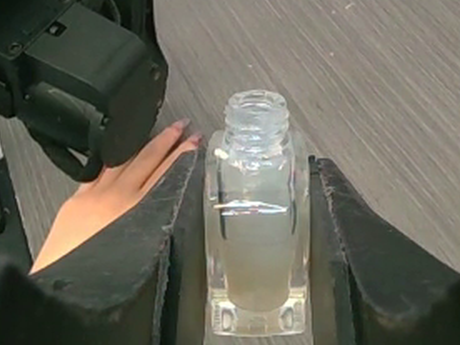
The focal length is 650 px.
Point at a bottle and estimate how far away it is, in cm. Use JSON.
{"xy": [259, 160], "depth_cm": 12.6}
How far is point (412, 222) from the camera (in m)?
0.465
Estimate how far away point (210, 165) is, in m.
0.128
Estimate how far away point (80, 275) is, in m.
0.077
